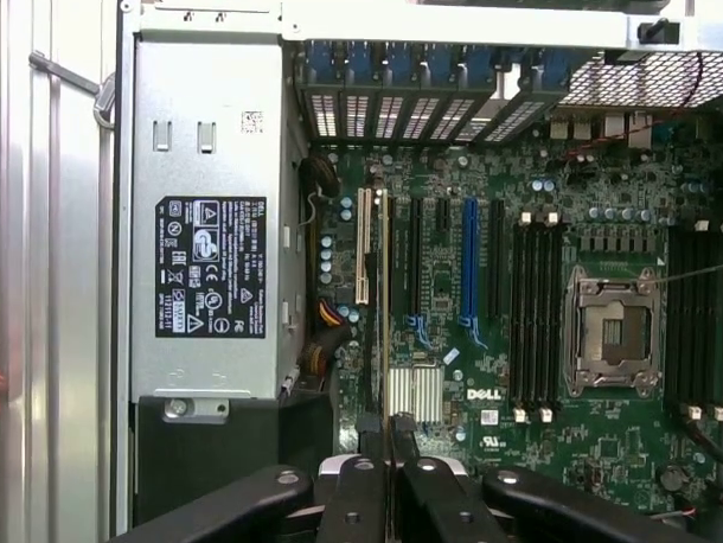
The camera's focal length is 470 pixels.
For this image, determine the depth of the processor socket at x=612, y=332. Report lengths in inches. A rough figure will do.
14 in, roughly.
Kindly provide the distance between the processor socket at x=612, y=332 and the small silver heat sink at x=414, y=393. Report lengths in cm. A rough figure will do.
They're about 16 cm apart.
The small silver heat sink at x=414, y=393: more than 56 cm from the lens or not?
No.
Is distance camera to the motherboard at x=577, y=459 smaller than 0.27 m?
No.
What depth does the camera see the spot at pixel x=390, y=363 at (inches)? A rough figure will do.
It's roughly 14 in from the lens.
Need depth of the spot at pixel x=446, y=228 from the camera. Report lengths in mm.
352 mm from the camera.
